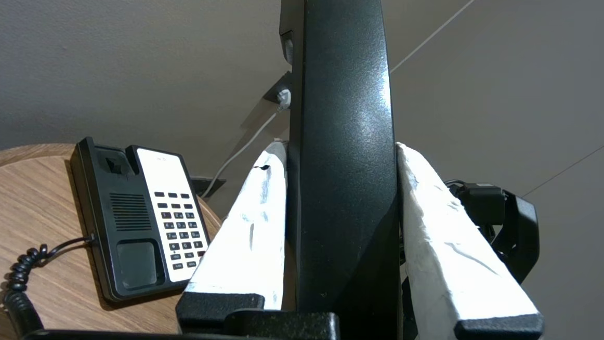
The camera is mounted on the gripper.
Of the point at (x=330, y=108) and the point at (x=10, y=138), which has the smaller depth? The point at (x=330, y=108)
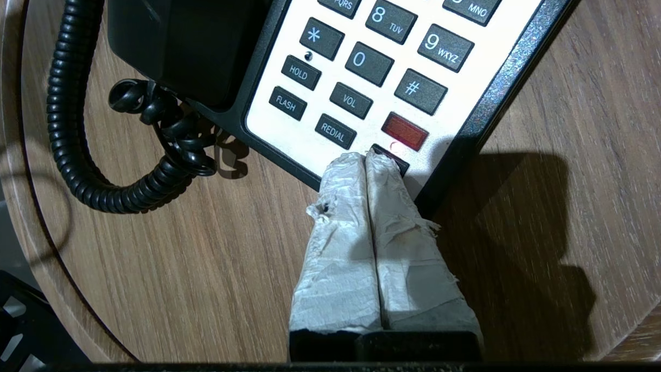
Of the point at (x=389, y=277) and the point at (x=507, y=123), which has the smaller depth? The point at (x=389, y=277)
